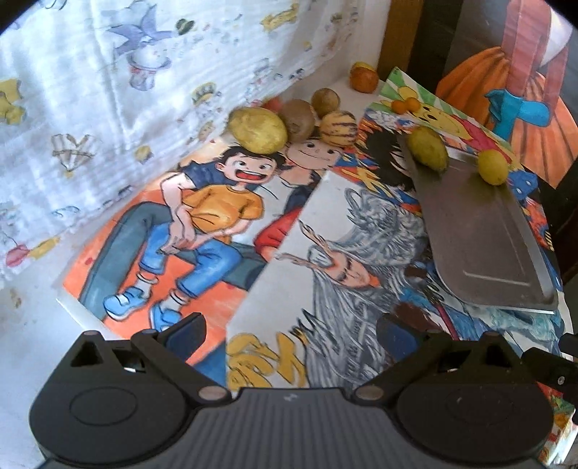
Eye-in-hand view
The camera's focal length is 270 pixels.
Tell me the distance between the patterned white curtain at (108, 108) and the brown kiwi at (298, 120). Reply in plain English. Going straight from the patterned white curtain at (108, 108) to the brown kiwi at (298, 120) covers 222 mm.
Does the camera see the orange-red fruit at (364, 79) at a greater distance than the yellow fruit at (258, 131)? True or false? true
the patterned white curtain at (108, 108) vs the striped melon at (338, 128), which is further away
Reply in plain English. As for the patterned white curtain at (108, 108) and the striped melon at (338, 128), the farther away is the striped melon.
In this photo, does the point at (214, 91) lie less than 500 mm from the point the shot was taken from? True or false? true
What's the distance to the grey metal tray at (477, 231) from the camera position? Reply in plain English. The z-distance from the camera to the grey metal tray at (477, 231) is 271 mm.
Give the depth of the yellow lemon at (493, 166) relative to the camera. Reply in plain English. In camera coordinates, the yellow lemon at (493, 166) has a depth of 311 mm.
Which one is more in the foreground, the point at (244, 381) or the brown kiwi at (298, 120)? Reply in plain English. Of the two, the point at (244, 381) and the brown kiwi at (298, 120), the one nearest the camera is the point at (244, 381).
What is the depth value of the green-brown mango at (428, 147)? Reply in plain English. As far as I can tell, the green-brown mango at (428, 147) is 311 mm from the camera.
